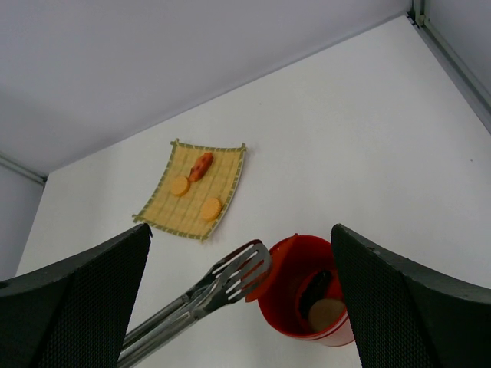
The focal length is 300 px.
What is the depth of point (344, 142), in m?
0.548
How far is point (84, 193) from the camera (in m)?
0.838
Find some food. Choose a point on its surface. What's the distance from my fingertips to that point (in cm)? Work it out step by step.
Where the fingertips would meet: pixel (237, 227), depth ≈ 14.9 cm
Food: pixel (203, 162), depth ≈ 64.9 cm
Ahead = object depth − fingertip depth = 64.9 − 14.9 = 50.0 cm
Right of the fingertips ≈ -8.6 cm
Down from the fingertips ≈ -7.1 cm
Distance = √(ahead² + right² + down²) = √(50.0² + (-8.6)² + (-7.1)²) = 51.2 cm
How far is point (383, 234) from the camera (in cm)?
44.3
